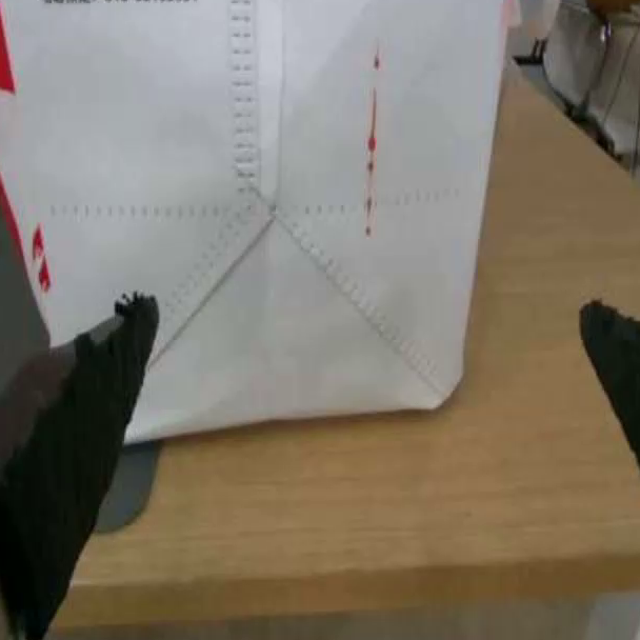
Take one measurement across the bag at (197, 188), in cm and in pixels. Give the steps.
Real size ≈ 21.2 cm
Opposite edges: (5, 188), (484, 188)
Apparent size = 484 − 5 = 479 px
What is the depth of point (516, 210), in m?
0.45
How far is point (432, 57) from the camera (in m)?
0.20
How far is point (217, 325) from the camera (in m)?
0.24
